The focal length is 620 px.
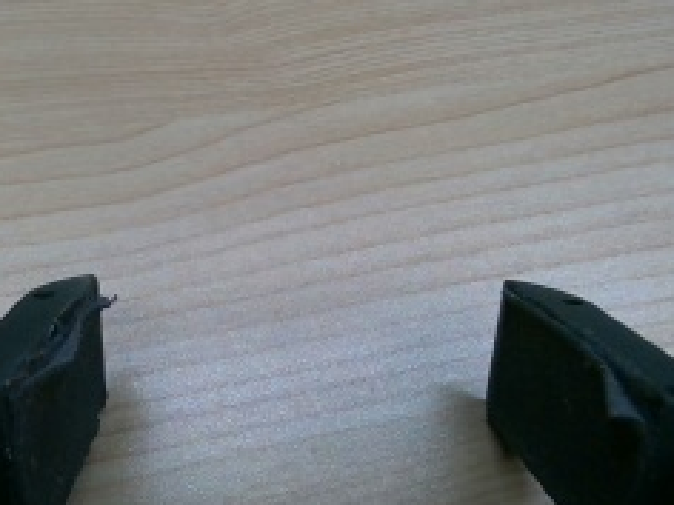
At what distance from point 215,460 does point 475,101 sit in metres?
0.11

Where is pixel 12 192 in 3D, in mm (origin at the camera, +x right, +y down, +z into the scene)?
(-68, -13, 122)

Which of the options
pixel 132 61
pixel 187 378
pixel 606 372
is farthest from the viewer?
pixel 132 61

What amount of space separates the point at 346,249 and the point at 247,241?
2.0 centimetres

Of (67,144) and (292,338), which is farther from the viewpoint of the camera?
(67,144)

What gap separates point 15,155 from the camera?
0.13 metres

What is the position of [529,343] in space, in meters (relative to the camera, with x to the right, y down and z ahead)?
(0.025, 0.012, 0.086)

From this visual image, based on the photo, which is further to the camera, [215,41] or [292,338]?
[215,41]

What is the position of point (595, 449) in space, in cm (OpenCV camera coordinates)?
(2.9, 2.2, 7.4)

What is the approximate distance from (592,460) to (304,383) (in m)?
0.05

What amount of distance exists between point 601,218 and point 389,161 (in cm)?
4.5

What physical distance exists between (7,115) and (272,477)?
0.10 metres

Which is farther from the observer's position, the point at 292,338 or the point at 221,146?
the point at 221,146

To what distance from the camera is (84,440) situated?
83 mm

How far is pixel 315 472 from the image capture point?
9.8 cm

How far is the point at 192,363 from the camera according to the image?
105mm

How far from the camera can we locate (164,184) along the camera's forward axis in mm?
129

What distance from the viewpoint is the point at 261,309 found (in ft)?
0.37

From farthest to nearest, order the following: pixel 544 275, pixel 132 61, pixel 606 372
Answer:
pixel 132 61 > pixel 544 275 > pixel 606 372

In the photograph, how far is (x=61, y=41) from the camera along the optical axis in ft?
0.50

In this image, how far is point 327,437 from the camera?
10.1 centimetres

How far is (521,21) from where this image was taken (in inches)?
7.06

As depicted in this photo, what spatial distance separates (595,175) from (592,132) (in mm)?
14
